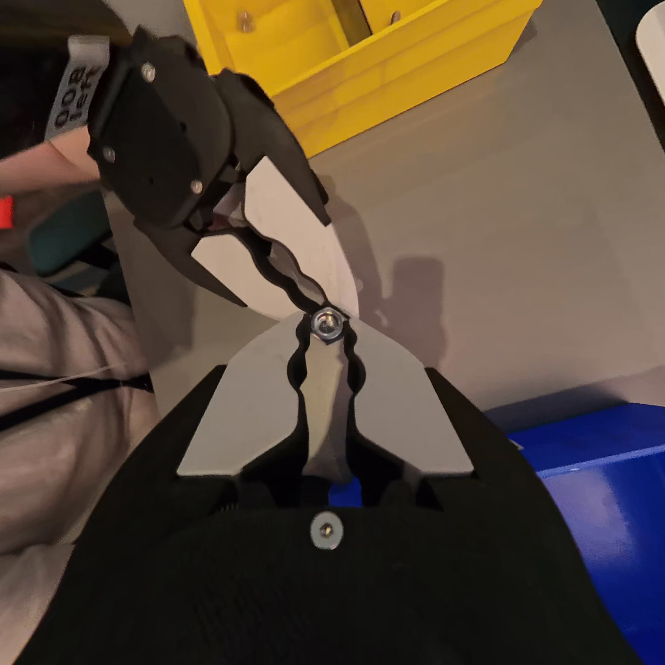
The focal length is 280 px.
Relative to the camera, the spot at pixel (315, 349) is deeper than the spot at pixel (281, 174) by 0.184 meters.
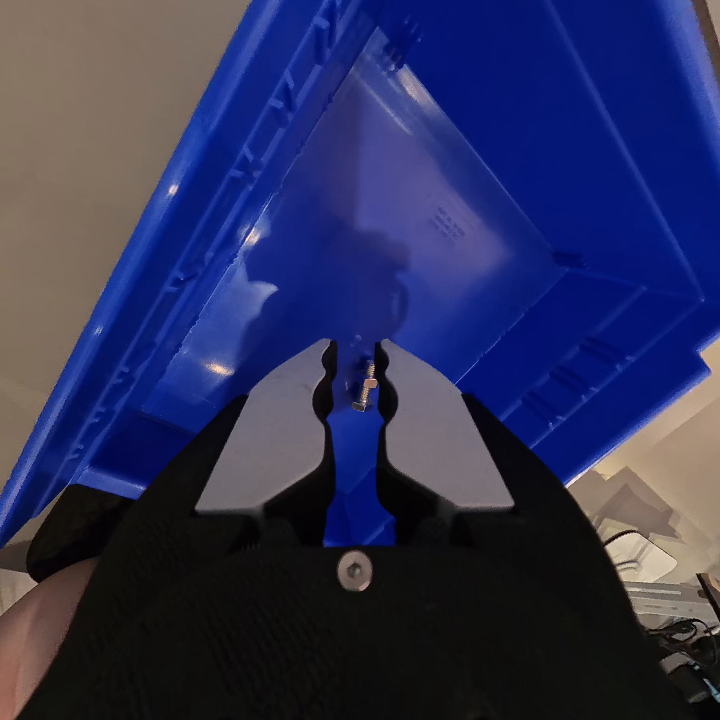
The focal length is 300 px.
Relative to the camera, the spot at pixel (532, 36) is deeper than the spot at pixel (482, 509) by 0.036 meters.
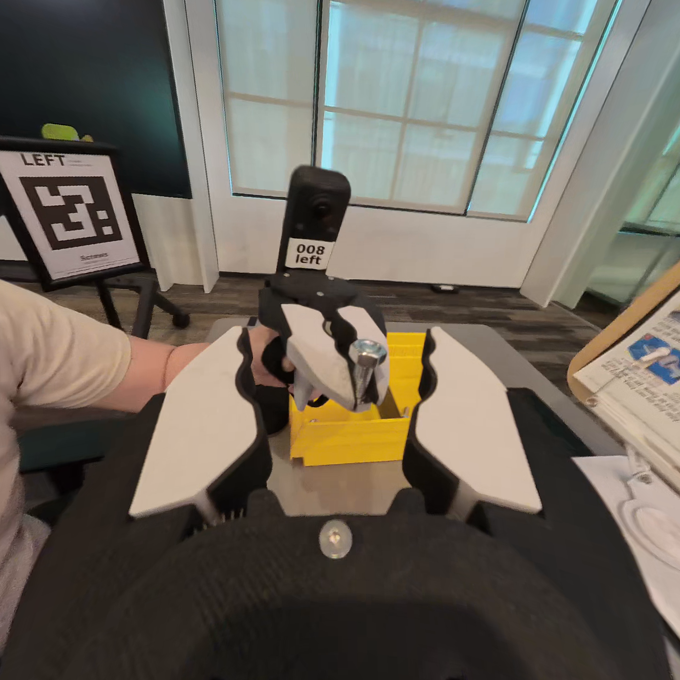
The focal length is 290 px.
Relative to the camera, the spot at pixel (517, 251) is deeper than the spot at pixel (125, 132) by 2.030 meters.
